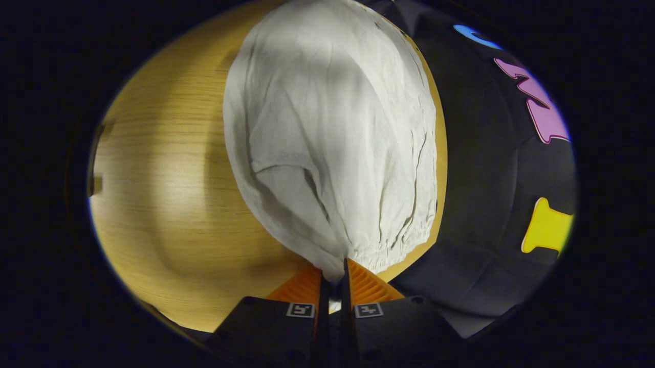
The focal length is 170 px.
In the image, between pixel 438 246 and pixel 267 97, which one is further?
pixel 438 246

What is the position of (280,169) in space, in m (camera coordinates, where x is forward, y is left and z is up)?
(0.094, 0.029, 0.013)

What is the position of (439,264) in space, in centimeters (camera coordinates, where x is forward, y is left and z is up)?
(40.3, -38.0, -29.6)

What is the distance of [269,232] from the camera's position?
0.337ft

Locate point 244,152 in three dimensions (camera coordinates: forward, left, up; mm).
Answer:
(82, 47, 23)

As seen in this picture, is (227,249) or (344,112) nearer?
(227,249)

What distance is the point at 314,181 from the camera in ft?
0.358

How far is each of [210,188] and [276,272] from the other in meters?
0.085

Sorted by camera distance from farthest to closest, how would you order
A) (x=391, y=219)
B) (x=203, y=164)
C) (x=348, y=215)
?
(x=391, y=219)
(x=348, y=215)
(x=203, y=164)

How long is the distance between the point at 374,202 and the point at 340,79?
0.421 ft

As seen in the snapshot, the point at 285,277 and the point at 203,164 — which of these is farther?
the point at 285,277

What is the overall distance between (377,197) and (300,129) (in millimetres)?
97

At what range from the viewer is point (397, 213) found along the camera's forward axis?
18.1cm

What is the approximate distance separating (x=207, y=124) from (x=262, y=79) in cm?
4.7

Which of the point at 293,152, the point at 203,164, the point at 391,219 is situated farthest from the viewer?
the point at 391,219

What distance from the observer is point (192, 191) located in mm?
69

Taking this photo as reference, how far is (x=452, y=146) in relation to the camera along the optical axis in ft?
1.294

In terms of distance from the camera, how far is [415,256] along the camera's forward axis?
32.6cm

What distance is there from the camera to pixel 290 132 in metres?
0.095

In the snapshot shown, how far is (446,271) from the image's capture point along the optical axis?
14.51 inches

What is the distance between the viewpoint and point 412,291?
42.9 cm

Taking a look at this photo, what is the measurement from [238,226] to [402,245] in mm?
213

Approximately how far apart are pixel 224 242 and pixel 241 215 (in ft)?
0.077
